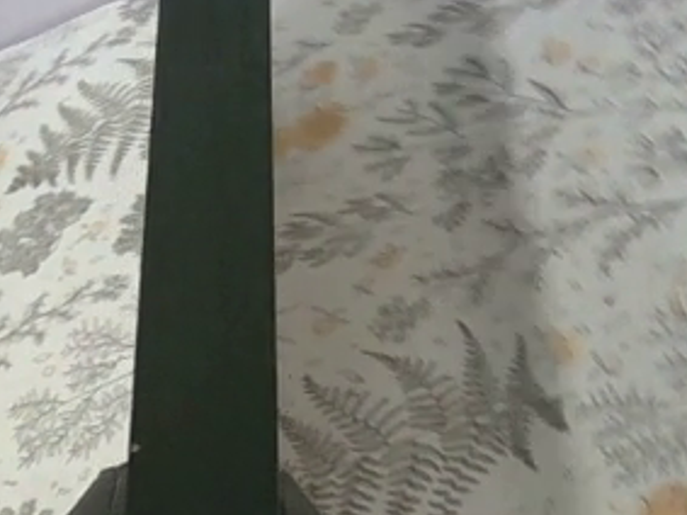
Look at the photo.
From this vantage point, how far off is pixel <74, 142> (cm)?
63.7 centimetres
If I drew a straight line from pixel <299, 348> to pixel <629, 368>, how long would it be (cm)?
14.5 centimetres
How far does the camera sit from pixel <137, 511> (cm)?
11.2 centimetres
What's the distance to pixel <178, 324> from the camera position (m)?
0.126 metres
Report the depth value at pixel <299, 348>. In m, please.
0.482 metres
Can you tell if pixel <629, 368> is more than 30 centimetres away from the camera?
Yes
